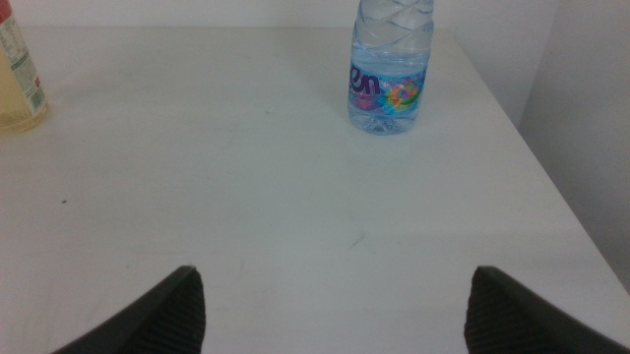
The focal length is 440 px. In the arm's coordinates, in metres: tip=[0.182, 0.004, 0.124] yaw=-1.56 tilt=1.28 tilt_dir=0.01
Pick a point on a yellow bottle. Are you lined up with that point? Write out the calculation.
Yellow bottle: at (20, 79)
Spot straight below the gripper: below the picture
Error right in the picture ≈ -0.256 m
Error up in the picture ≈ 0.275 m
Picture right, in the arm's axes = (cos(yaw), sin(yaw)) = (cos(-1.56), sin(-1.56)) = (0.011, -1.000)
Picture up, in the arm's axes = (-sin(yaw), cos(yaw)) = (1.000, 0.011)
Move = error right × picture right + error up × picture up = -0.256 × (0.011, -1.000) + 0.275 × (1.000, 0.011) = (0.272, 0.259) m
New position = tip + move = (0.182, 0.004) + (0.272, 0.259) = (0.454, 0.263) m
Distance to move = √(0.272² + 0.259²) = 0.376 m
Lined up (within 0.02 m)? 0.376 ≥ 0.02, so no
